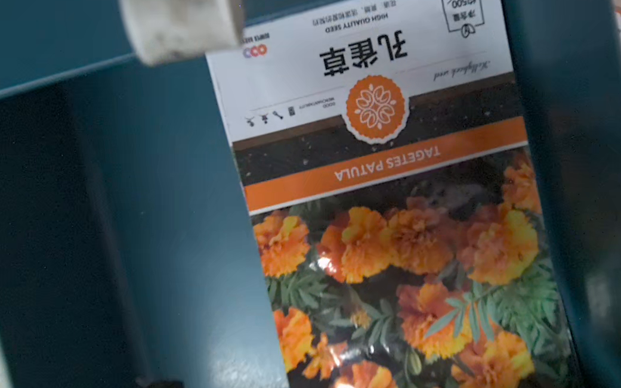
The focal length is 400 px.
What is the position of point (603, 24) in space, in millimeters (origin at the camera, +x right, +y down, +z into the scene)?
(83, -45, 106)

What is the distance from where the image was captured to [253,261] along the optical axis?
0.172m

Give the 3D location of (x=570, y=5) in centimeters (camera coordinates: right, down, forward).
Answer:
(8.2, -5.6, 11.8)

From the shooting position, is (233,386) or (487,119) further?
(233,386)

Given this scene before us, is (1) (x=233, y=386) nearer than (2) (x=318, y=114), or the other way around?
(2) (x=318, y=114)

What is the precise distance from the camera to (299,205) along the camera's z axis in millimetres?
159

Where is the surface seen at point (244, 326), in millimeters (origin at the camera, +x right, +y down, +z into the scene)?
(-27, 52, 174)

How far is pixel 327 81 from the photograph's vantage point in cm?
15.3

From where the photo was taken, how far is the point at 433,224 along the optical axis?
15.7 cm

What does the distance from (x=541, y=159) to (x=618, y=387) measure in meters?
0.084

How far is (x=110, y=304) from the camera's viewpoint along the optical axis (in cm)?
17.4

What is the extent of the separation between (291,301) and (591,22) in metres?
0.136

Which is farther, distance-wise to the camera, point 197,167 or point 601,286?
point 197,167

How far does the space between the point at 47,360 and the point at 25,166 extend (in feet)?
0.200

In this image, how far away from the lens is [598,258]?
0.137 meters

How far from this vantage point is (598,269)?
13.8 centimetres

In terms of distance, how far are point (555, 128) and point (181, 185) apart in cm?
15.0

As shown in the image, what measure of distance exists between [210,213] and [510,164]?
0.407 feet

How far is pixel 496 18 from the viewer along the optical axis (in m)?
0.150

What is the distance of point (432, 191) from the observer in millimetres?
155

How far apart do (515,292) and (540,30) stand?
9.5 centimetres
